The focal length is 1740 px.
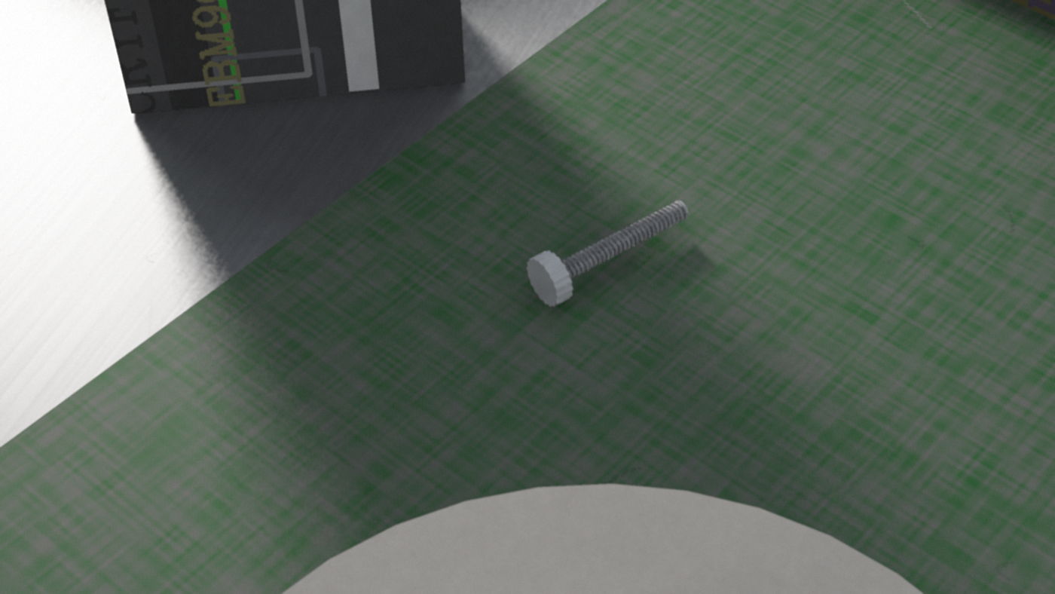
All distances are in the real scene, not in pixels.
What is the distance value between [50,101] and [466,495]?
0.442 ft

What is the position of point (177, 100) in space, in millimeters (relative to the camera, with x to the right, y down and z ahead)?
(-71, -40, 353)

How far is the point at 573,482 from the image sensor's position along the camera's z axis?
289mm

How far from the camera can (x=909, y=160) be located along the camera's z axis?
1.119ft

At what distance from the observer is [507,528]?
224mm

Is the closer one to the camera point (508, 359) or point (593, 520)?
point (593, 520)

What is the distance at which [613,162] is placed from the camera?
0.342 m

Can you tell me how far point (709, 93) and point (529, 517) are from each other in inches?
6.02

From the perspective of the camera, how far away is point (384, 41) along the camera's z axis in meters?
0.349

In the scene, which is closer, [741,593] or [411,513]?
[741,593]

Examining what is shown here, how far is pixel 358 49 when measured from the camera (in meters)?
0.349

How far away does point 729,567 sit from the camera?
21.9 cm

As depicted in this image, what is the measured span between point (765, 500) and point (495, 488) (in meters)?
0.044

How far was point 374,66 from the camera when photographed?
1.159 feet

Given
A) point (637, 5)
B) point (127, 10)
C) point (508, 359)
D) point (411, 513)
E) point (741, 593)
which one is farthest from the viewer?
point (637, 5)

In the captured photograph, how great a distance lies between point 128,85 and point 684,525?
0.176 m

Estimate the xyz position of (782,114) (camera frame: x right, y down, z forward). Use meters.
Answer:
(0.051, -0.037, 0.351)

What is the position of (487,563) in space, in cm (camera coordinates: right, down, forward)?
(-0.5, 3.4, 22.0)

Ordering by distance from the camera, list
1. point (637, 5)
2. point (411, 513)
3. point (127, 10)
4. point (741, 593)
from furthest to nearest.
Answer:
1. point (637, 5)
2. point (127, 10)
3. point (411, 513)
4. point (741, 593)

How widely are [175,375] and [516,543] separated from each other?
0.344 feet

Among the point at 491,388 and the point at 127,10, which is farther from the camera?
the point at 127,10

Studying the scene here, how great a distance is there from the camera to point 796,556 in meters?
0.220
